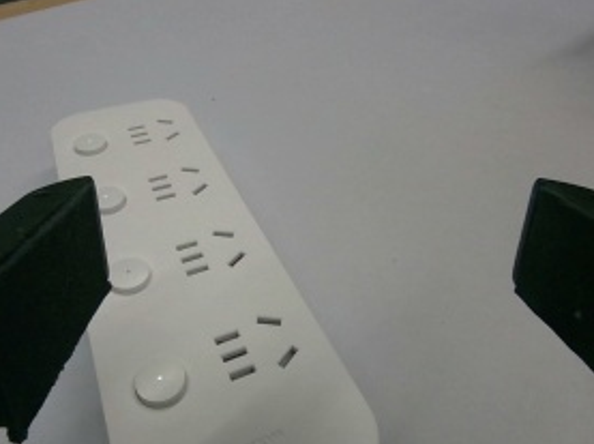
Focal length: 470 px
The depth of the white power strip is 130mm.
Width-wise, the round button at (161, 380) comes in at 14mm.
